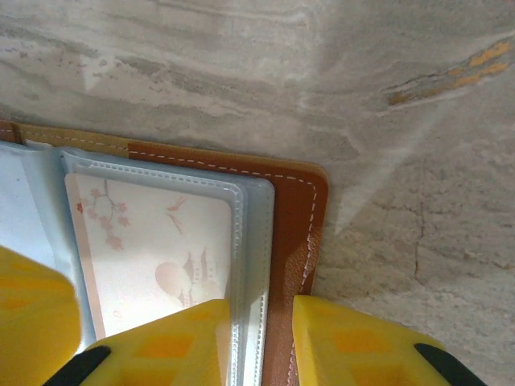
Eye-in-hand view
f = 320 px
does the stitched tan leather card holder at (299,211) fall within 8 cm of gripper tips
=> yep
